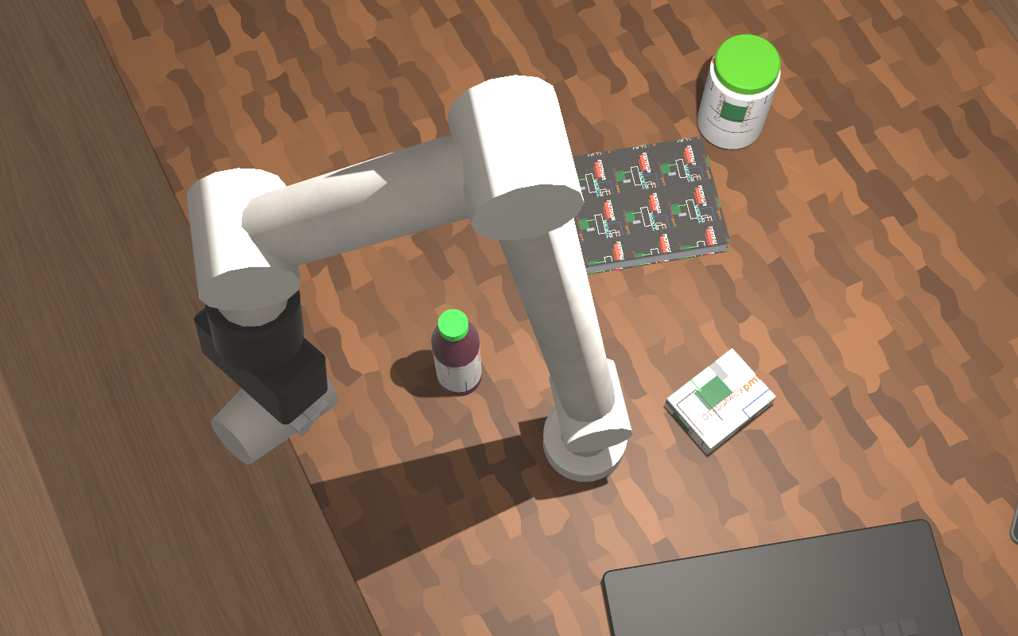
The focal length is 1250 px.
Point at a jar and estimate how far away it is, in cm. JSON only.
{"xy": [739, 91], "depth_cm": 139.5}
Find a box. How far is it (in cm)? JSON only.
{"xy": [720, 401], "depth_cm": 136.2}
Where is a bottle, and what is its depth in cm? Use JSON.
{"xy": [456, 354], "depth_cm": 128.4}
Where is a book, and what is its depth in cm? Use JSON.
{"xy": [648, 206], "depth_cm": 145.3}
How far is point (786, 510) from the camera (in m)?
1.344
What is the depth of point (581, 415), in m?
1.193
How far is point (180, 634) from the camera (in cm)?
221.4
